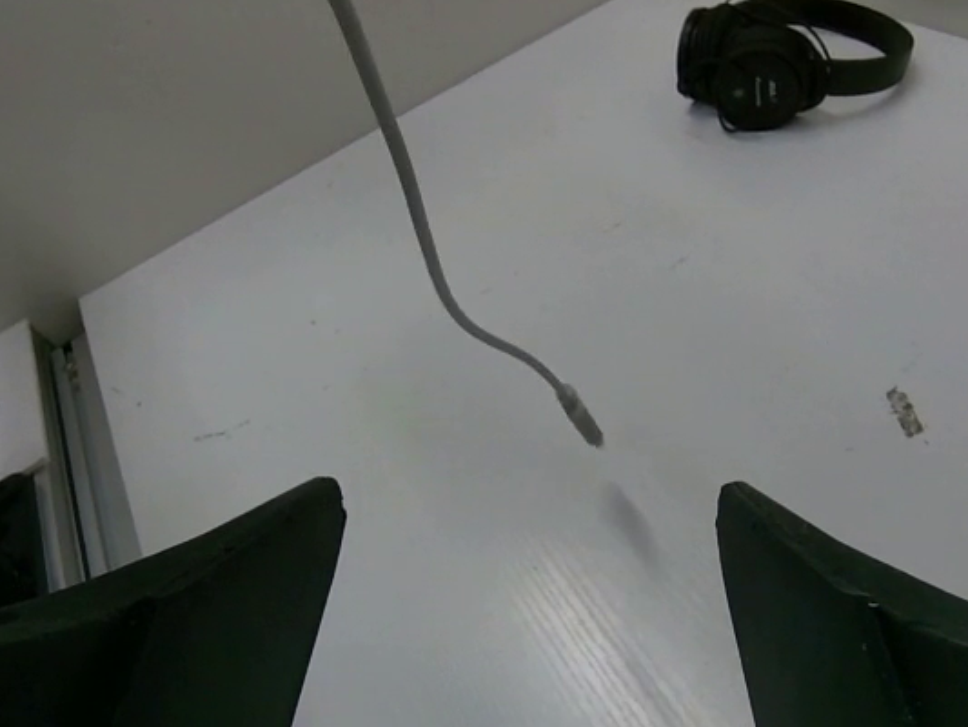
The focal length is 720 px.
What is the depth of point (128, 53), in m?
0.548
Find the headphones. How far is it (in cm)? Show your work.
Location: (749, 66)
Edges: (678, 62), (908, 62)
Size in pixels = 908 − 678 = 230 px
Actual size ≈ 16.5 cm
Distance = focal length × actual size / size in pixels = 720 × 16.5 / 230 = 51.7 cm
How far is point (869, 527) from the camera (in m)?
0.331
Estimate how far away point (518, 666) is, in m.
0.331
